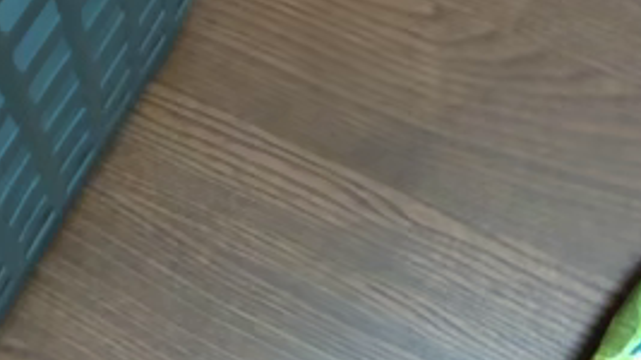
How far is the spot at pixel 318,111 from me, looking through this camera?
A) 24.5 cm B) 13.5 cm C) 7.4 cm D) 44.4 cm
D)

Could you estimate how far the spot at pixel 514,63 is from the camera?
A) 10.4 cm B) 17.2 cm C) 28.4 cm D) 46.7 cm
D)

In this picture, how far from the camera is the spot at pixel 18,18?
A) 6.5 cm B) 3.3 cm C) 24.7 cm D) 12.7 cm
C)

